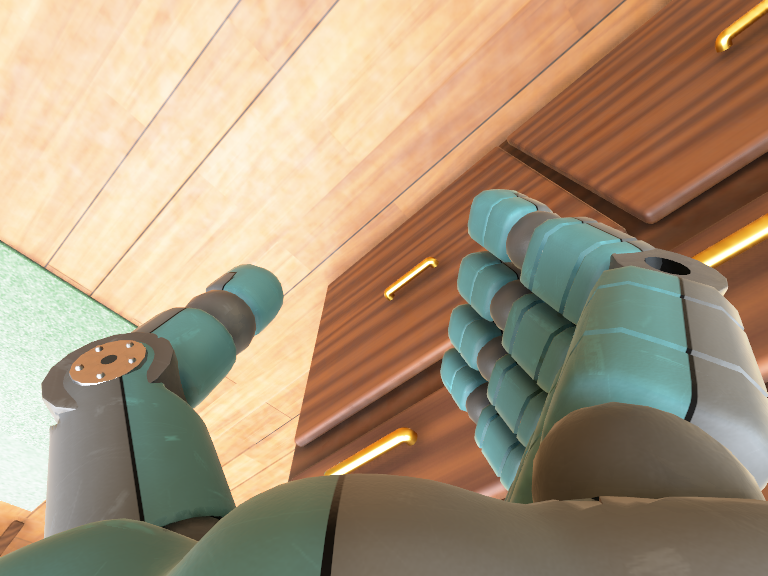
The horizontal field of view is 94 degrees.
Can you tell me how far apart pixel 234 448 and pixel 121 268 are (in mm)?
851

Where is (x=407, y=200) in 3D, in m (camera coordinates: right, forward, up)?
(0.062, 0.951, 0.231)

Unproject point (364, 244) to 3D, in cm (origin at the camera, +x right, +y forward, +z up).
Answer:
(-5.5, 101.5, 12.2)

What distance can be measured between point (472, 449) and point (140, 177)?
99.3cm

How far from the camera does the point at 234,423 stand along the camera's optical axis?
4.591 feet

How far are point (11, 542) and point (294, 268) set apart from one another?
89.45 inches

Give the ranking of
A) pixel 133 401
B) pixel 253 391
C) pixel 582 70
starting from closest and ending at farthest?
pixel 133 401
pixel 582 70
pixel 253 391

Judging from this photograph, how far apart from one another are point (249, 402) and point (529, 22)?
1.397 meters

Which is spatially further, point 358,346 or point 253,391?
point 253,391

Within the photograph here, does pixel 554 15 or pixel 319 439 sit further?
pixel 554 15

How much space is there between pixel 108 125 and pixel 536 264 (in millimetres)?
1072

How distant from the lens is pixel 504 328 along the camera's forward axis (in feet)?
0.448

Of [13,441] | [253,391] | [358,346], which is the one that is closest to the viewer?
[358,346]

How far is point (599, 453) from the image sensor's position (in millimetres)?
46

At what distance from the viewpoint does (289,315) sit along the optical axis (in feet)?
3.731

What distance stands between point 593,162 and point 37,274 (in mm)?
1396

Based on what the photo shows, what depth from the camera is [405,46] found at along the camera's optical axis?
2.542 feet

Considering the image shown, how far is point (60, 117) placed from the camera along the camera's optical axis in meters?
0.833

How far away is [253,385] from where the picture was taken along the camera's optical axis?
1.294 m

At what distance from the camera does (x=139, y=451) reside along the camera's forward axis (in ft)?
0.263

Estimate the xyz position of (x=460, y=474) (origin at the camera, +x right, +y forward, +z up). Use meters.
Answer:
(0.072, 0.340, -0.176)

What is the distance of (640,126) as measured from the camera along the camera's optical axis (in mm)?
500

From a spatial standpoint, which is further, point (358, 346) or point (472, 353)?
point (358, 346)
